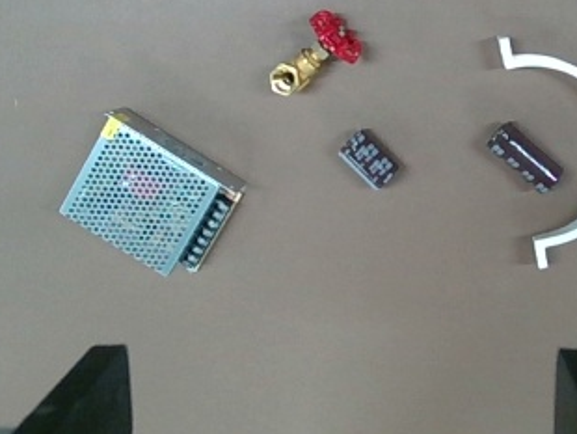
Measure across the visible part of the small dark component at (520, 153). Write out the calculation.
Real span ≈ 6.6 cm
Opposite edges: (495, 131), (555, 184)
Span in pixels = √((555 − 495)² + (184 − 131)²) = 80 px
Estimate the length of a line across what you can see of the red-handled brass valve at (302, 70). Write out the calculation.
Real span ≈ 7.7 cm
Opposite edges: (279, 94), (344, 28)
Span in pixels = √((344 − 279)² + (94 − 28)²) = 93 px
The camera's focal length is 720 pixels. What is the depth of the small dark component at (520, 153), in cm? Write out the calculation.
Distance = focal length × real span / span in pixels = 720 × 6.6 / 80 = 59.4 cm
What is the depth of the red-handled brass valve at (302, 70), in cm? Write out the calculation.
Distance = focal length × real span / span in pixels = 720 × 7.7 / 93 = 59.6 cm
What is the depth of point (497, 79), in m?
0.613
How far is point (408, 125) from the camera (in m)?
0.624
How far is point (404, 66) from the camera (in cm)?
61.7
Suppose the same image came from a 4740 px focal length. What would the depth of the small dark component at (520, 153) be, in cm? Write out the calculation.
Distance = focal length × real span / span in pixels = 4740 × 6.6 / 80 = 391.1 cm
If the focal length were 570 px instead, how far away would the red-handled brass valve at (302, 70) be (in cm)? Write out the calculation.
Distance = focal length × real span / span in pixels = 570 × 7.7 / 93 = 47.2 cm
